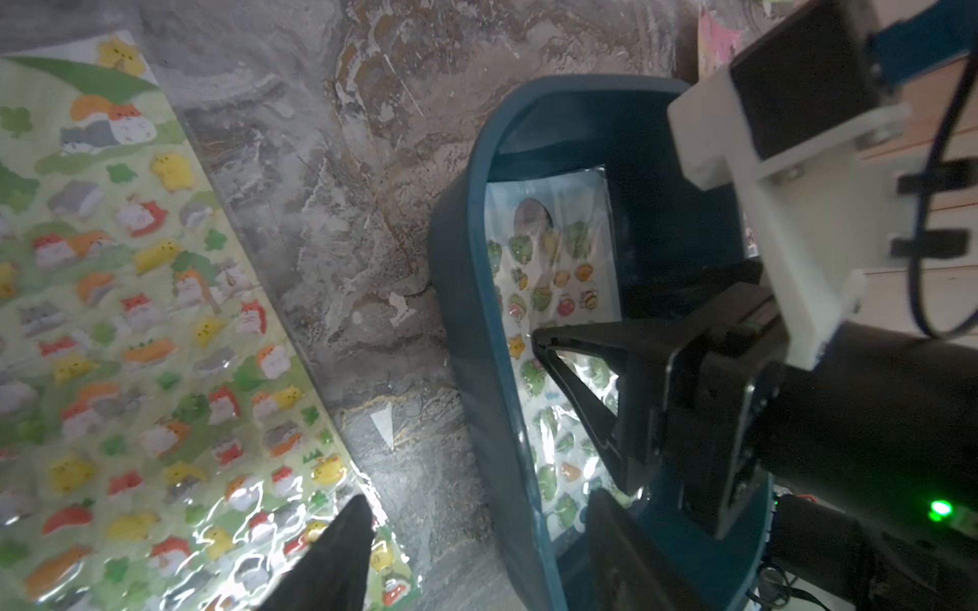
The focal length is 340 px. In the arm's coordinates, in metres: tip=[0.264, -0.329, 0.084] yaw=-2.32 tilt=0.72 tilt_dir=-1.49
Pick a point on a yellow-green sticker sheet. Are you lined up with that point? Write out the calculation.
Yellow-green sticker sheet: at (178, 472)
Spot straight below the gripper: (402, 436)
Gap right in the image ≈ -0.078 m
Gap up in the image ≈ 0.000 m
Image right, in the arm's axes = (cos(yaw), sin(yaw)) = (cos(-2.32), sin(-2.32)) = (-0.681, -0.732)
Image up, in the arm's axes = (-sin(yaw), cos(yaw)) = (0.732, -0.681)
Move = gap right × image right + gap up × image up = -0.078 × (-0.681, -0.732) + 0.000 × (0.732, -0.681) = (0.053, 0.057) m
Target = tip + move = (0.264, -0.329) + (0.053, 0.057) = (0.317, -0.272) m
Length of the move = √(0.053² + 0.057²) = 0.078 m
Lined up (within 0.02 m)? 0.078 ≥ 0.02, so no
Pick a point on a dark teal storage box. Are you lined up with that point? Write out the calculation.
Dark teal storage box: at (568, 123)
Spot straight below the gripper: (402, 436)
Gap right in the image ≈ 0.055 m
Gap up in the image ≈ 0.126 m
Image right, in the arm's axes = (cos(yaw), sin(yaw)) = (cos(-2.32), sin(-2.32)) = (-0.681, -0.732)
Image up, in the arm's axes = (-sin(yaw), cos(yaw)) = (0.732, -0.681)
Move = gap right × image right + gap up × image up = 0.055 × (-0.681, -0.732) + 0.126 × (0.732, -0.681) = (0.055, -0.126) m
Target = tip + move = (0.264, -0.329) + (0.055, -0.126) = (0.319, -0.455) m
Length of the move = √(0.055² + (-0.126)²) = 0.137 m
Lined up (within 0.02 m)? 0.137 ≥ 0.02, so no
